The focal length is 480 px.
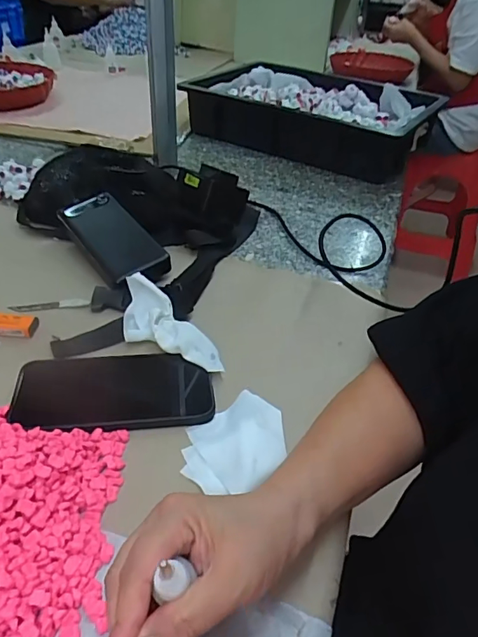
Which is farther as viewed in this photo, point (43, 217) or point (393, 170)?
point (393, 170)

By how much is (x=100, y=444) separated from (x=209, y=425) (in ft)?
0.28

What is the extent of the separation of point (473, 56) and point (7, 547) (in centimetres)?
190.4

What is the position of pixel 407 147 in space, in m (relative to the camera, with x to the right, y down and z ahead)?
(0.316, -0.320, 0.899)

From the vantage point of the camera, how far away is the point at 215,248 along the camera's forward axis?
59.8 cm

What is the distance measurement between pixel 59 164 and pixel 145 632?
60.7 centimetres

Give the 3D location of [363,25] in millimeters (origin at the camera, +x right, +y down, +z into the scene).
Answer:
(562, -1324, 2166)

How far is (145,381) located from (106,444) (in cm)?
9.1

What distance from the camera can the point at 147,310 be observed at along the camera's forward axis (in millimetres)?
468

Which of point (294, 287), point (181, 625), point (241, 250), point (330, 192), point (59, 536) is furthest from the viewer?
point (330, 192)

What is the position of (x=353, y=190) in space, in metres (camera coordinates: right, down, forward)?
(0.199, -0.222, 0.829)

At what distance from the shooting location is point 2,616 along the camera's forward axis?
0.27 meters

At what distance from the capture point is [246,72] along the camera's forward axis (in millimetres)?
1099

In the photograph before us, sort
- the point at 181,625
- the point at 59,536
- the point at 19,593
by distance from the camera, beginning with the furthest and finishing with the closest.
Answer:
the point at 59,536 → the point at 19,593 → the point at 181,625

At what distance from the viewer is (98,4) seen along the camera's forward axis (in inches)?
78.34

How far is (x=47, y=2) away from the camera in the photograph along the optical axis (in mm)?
1946

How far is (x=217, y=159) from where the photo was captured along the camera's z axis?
899mm

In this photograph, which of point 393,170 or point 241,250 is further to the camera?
point 393,170

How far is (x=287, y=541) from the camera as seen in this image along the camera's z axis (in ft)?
0.88

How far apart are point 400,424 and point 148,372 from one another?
22.8 cm

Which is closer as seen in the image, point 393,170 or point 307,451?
point 307,451

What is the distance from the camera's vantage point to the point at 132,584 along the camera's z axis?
0.760 ft

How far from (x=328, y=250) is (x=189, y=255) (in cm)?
18.7
